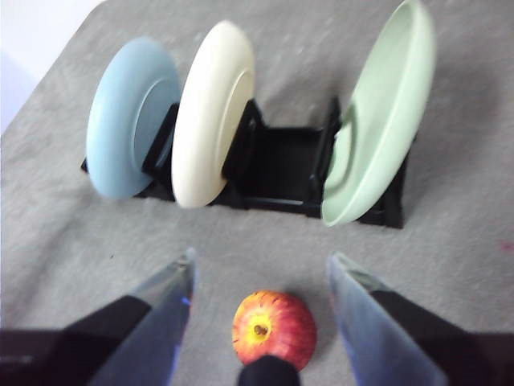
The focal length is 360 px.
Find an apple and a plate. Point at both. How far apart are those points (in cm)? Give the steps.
Apple: at (274, 325), depth ≈ 30.0 cm
Plate: at (138, 88), depth ≈ 38.3 cm
Gap in the image plane ≈ 26.0 cm
Depth gap = 38.3 − 30.0 = 8.3 cm
Total distance = √(gap in the image plane² + depth gap²) = √(26.0² + 8.3²) = 27.3 cm
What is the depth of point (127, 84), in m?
0.367
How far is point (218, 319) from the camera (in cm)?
38.7
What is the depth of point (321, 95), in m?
0.487
